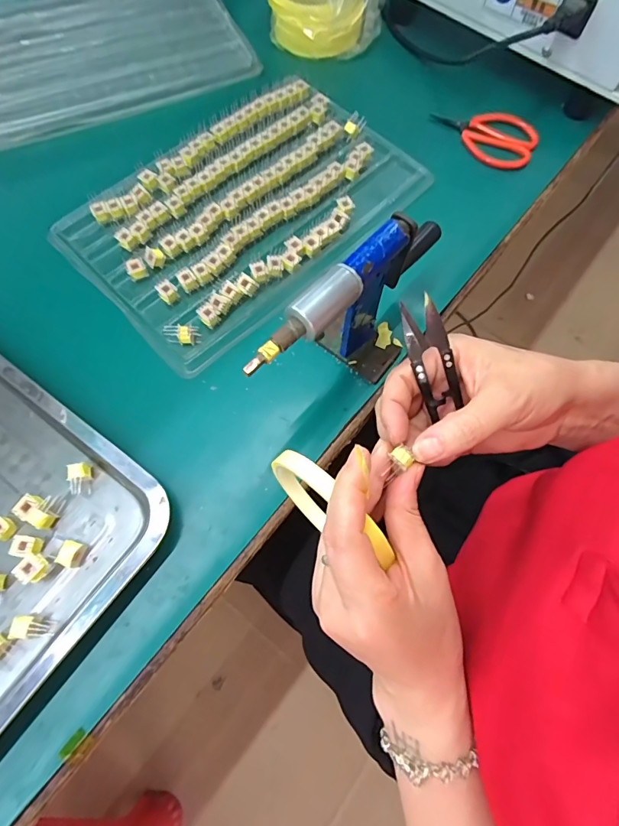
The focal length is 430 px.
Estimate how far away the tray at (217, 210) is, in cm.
41.8
